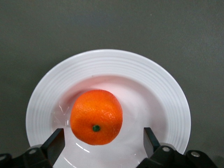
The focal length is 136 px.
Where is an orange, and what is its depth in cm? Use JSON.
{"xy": [96, 117], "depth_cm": 14.4}
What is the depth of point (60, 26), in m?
0.181
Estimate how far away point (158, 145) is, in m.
0.115
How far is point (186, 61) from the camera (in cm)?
19.2
